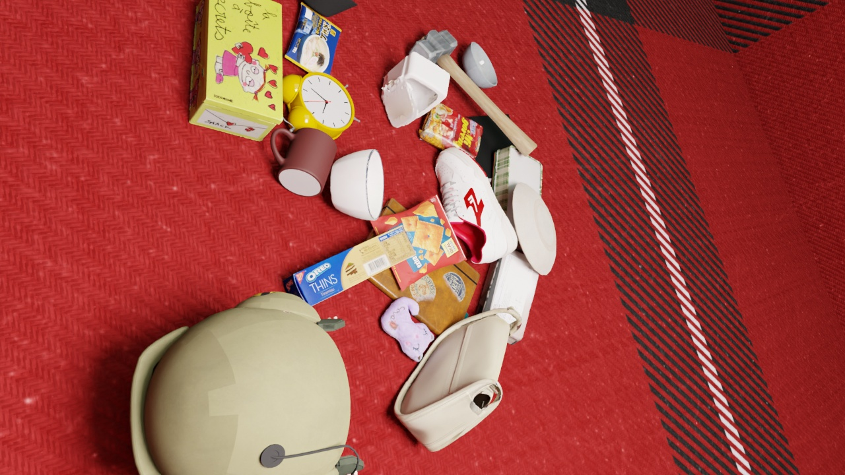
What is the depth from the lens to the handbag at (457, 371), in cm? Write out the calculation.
Edges: (513, 309), (416, 439)
Physical size parallel to the image plane ≈ 25.9 cm
Size in the image = √((513 - 416)² + (439 - 309)²) = 162 px
Focal length ≈ 610 px
Depth = focal length · physical size / size in the image = 610 · 25.9 / 162 = 97.5 cm
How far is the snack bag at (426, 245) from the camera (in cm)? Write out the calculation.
Edges: (383, 214), (414, 282)
Physical size parallel to the image plane ≈ 13.0 cm
Size in the image = √((414 - 383)² + (282 - 214)²) = 75 px
Depth = focal length · physical size / size in the image = 610 · 13.0 / 75 = 105.7 cm
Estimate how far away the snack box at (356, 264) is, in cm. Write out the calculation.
Edges: (288, 292), (407, 236)
Physical size parallel to the image plane ≈ 20.4 cm
Size in the image = √((407 - 288)² + (292 - 236)²) = 132 px
Depth = focal length · physical size / size in the image = 610 · 20.4 / 132 = 94.3 cm
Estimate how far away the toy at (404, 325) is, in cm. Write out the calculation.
Edges: (390, 304), (428, 347)
Physical size parallel to the image plane ≈ 9.5 cm
Size in the image = √((428 - 390)² + (347 - 304)²) = 57 px
Depth = focal length · physical size / size in the image = 610 · 9.5 / 57 = 101.7 cm
